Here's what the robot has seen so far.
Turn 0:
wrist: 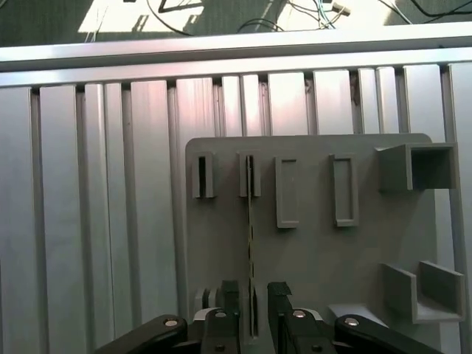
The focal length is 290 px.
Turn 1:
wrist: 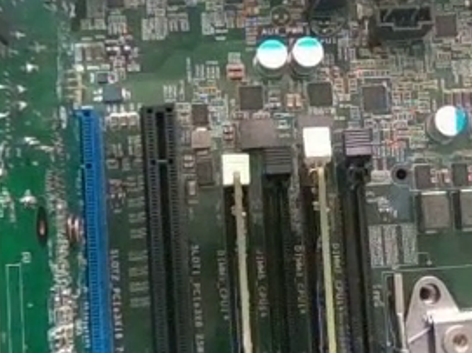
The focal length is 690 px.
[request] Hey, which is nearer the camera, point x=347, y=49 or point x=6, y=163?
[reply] point x=6, y=163
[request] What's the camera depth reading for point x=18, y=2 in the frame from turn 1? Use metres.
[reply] 0.131 meters
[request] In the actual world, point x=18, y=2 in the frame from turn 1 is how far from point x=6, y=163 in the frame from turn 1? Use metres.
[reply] 0.033 meters
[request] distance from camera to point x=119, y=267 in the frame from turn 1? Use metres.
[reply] 0.181 meters
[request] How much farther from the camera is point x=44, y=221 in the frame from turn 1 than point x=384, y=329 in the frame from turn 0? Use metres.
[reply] 0.038 meters
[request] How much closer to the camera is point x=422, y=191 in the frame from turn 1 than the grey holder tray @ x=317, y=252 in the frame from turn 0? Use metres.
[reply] 0.059 meters
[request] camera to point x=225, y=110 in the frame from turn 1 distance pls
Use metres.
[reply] 0.186 meters
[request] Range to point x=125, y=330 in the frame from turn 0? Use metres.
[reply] 0.245 meters
